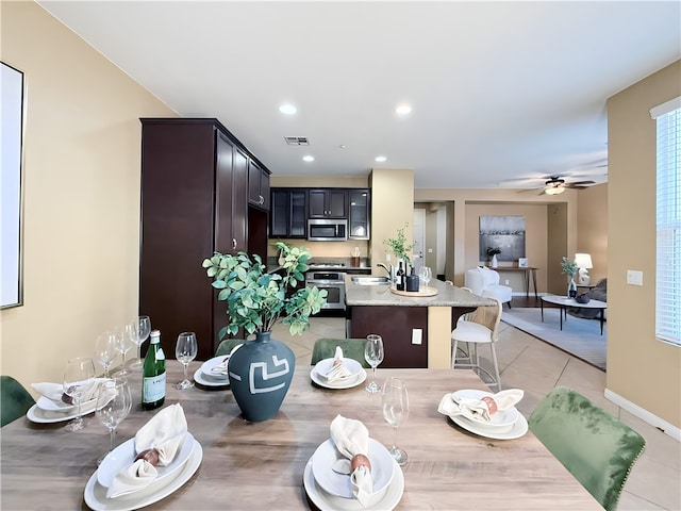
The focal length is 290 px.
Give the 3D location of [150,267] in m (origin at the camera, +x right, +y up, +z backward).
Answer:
(-1.70, -0.11, -2.58)

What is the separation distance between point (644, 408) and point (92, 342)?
424 centimetres

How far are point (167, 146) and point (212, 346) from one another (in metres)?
1.83

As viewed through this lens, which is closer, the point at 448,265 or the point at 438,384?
the point at 438,384

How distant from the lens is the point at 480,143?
148 inches

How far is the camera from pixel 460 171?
17.3 ft

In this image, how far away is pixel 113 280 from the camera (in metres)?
2.28

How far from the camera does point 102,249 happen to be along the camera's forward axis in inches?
85.1

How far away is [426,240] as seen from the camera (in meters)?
8.69

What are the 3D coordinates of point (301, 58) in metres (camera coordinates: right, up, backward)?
(-0.28, 1.42, -2.06)

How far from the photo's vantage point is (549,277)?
7590 millimetres

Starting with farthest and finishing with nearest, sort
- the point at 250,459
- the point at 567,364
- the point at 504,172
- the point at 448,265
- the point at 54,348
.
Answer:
the point at 448,265
the point at 504,172
the point at 567,364
the point at 54,348
the point at 250,459

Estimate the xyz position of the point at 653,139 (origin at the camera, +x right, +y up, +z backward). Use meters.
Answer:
(2.41, 0.89, -2.21)

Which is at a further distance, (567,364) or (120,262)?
(567,364)

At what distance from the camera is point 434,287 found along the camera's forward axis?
3.01 m

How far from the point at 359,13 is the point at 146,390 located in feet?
6.99

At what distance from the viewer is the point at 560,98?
262 centimetres

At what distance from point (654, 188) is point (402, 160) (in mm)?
2942

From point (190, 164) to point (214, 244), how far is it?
0.74 m

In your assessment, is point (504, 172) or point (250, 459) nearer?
point (250, 459)

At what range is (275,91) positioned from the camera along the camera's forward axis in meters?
2.53

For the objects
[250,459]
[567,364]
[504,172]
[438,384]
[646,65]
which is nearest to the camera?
[250,459]

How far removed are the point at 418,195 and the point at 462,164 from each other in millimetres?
2063
